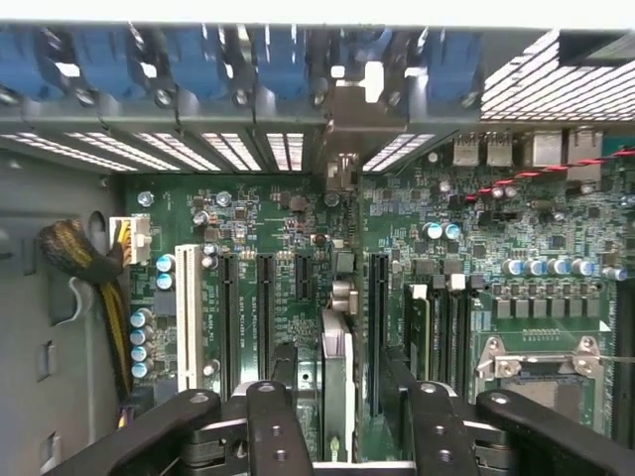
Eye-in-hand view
Question: From the camera's point of view, is pixel <19, 305> or pixel <281, 187> farther away?
Answer: Pixel <281, 187>.

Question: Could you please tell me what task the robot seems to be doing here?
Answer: Handling a part inside a computer

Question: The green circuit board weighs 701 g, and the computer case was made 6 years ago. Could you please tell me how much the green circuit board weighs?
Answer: The green circuit board weighs 701 g.

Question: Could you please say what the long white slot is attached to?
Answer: The green circuit board

Question: Is the motherboard at <298, 238> nearer to the camera than pixel <227, 75>, or the other way round?
Answer: Pixel <227, 75>.

Question: Which is closer to the camera if you compare pixel <219, 417> and pixel <18, 401>?
Answer: Pixel <219, 417>.

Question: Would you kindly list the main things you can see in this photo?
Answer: I can see a black gripper, a green circuit board with slots and capacitors, a metal computer case, blue clips, a red and black wire, and a bundle of black and yellow cables.

